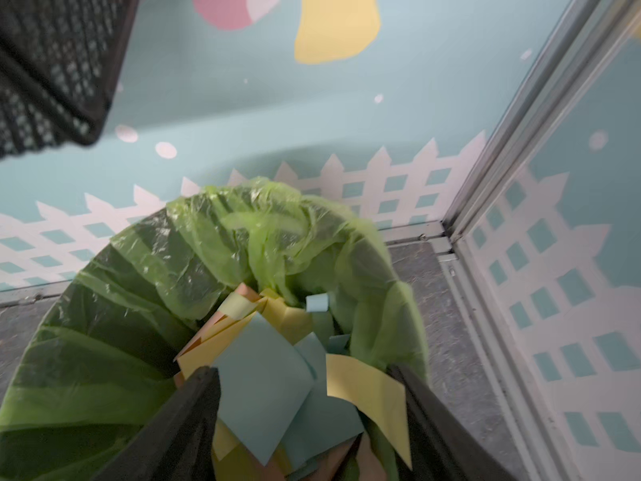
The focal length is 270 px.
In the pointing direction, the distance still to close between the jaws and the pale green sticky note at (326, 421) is 6.6 centimetres.
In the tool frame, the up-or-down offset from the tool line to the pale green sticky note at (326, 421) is 13.2 centimetres down.
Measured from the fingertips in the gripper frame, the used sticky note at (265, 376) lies 3.0 centimetres to the left, 10.7 centimetres down and 8.5 centimetres forward.
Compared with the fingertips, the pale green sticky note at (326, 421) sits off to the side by 1.9 centimetres to the right.
